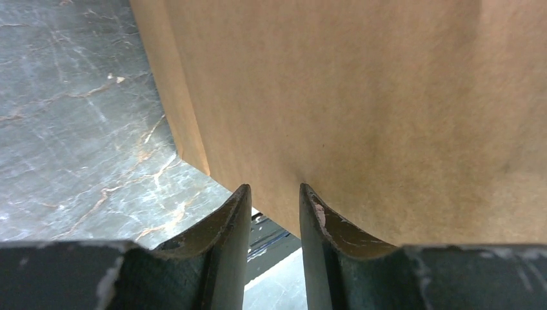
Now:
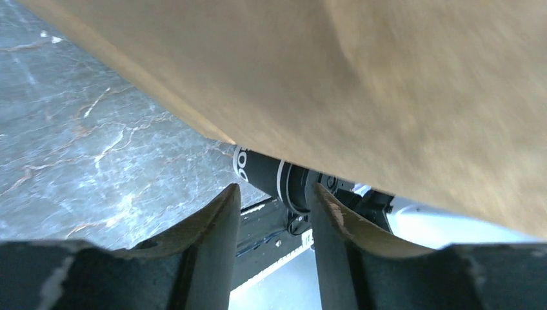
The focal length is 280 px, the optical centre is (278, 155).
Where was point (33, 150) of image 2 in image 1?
[107, 176]
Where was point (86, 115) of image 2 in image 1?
[146, 141]
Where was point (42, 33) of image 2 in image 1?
[109, 76]
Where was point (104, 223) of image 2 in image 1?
[164, 227]
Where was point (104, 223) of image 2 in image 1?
[163, 227]
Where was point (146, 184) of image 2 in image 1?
[196, 192]
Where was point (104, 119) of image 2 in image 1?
[161, 142]
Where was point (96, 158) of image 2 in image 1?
[155, 176]
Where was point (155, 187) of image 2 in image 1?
[203, 194]
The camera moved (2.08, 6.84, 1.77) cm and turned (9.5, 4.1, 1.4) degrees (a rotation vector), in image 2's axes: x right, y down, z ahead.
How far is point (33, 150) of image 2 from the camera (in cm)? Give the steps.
Match in image 1: (107, 176)
Lens distortion: small
Corrected for the turn = (107, 176) rotated by (-9.5, -4.1, -1.4) degrees = (74, 231)
Disparity in y = 231 − 150 = 81 px
Pixels from centre = 231 − 155 = 76 px
Depth = (focal length × move down − pixels from centre × move ahead) / disparity = (280 × 6.84 − 76 × 1.77) / 81 = (1915.2 − 134.52) / 81 = 1780.68 / 81 = 22.0 cm
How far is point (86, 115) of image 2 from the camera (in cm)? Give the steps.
Match in image 1: (146, 141)
Lens distortion: small
Corrected for the turn = (146, 141) rotated by (-9.5, -4.1, -1.4) degrees = (120, 192)
Disparity in y = 192 − 115 = 77 px
Pixels from centre = 192 − 155 = 37 px
Depth = (focal length × move down − pixels from centre × move ahead) / disparity = (280 × 6.84 − 37 × 1.77) / 77 = (1915.2 − 65.49) / 77 = 1849.71 / 77 = 24.0 cm
